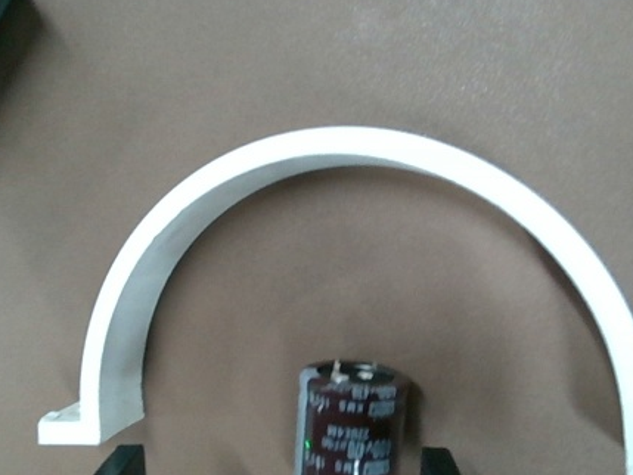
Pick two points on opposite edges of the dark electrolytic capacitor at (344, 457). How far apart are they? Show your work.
True size ≈ 2.7 cm
Edges: (296, 454), (396, 461)
Size in the image = √((396 − 296)² + (461 − 454)²) = 100 px
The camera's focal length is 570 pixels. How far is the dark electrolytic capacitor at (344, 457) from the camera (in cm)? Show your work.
Depth = focal length × true size / size in the image = 570 × 2.7 / 100 = 15.4 cm
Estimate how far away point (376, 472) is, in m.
0.150
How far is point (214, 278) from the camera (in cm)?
18.6
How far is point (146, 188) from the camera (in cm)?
19.2
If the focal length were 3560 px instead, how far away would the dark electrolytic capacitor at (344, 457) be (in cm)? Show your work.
Depth = focal length × true size / size in the image = 3560 × 2.7 / 100 = 96.1 cm
